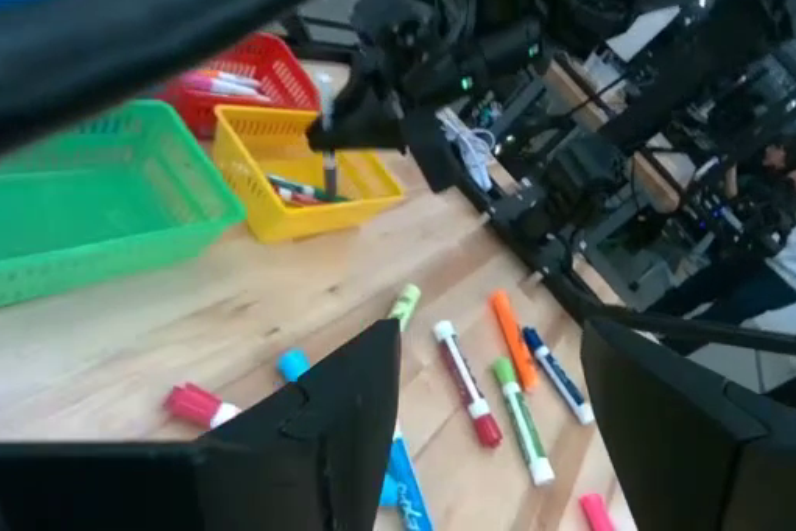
Q: Is the yellow bin located at (262, 144) on the gripper's right or left side?
A: left
Q: What lateral and vertical jog brings the TCP onto the line toward the light green marker located at (542, 474)? In centimetres, please.
A: 6.9 cm right, 27.3 cm down
Q: Does the TCP fall short of the light green marker located at (542, 474) after 10 cm along its heading? Return a boolean.
A: true
Q: gripper pushed 17 cm where it points... still short of the yellow bin located at (262, 144)? Return a boolean.
A: true
